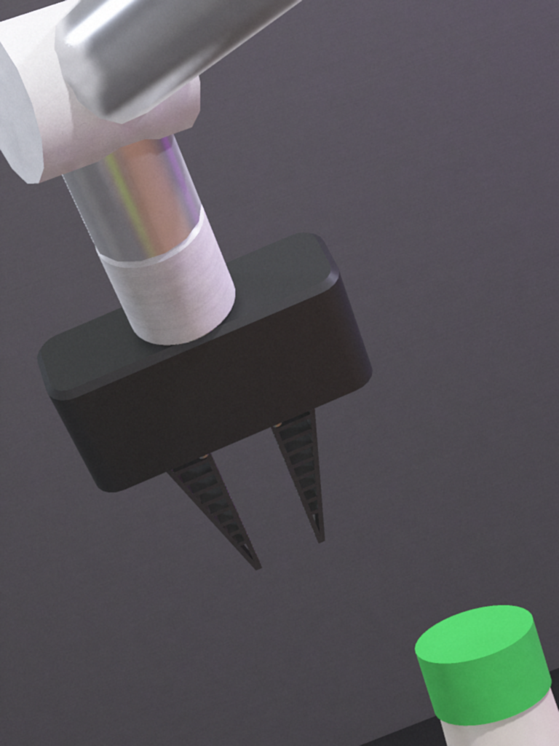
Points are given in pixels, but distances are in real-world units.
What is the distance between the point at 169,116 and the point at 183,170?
3.7 centimetres

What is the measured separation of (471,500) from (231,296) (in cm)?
206.2

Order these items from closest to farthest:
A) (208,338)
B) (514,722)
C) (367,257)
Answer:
(514,722)
(208,338)
(367,257)

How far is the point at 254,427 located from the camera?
0.752m

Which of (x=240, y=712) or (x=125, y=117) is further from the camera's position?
(x=240, y=712)

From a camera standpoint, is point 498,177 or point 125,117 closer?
point 125,117

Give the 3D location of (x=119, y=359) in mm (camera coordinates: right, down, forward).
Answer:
(-64, -5, 717)

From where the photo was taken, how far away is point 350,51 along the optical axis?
258.0 centimetres

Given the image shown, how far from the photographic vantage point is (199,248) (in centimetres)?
68.8

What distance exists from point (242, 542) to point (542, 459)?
1979mm

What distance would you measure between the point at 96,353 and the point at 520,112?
200.7 cm

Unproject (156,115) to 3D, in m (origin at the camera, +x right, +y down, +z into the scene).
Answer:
(-0.044, -0.092, 0.636)

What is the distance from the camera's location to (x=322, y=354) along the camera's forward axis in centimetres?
73.7

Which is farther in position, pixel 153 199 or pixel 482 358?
pixel 482 358

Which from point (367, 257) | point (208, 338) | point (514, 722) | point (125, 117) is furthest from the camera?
point (367, 257)

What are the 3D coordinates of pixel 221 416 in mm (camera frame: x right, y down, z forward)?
(-24, 18, 742)

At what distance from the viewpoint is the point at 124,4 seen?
568 mm

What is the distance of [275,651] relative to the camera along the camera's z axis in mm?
2721

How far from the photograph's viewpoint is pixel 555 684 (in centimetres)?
276.8

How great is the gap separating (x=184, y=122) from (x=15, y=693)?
6.931 ft

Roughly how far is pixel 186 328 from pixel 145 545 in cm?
197.3

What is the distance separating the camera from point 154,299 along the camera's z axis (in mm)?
692

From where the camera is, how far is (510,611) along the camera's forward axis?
0.444m
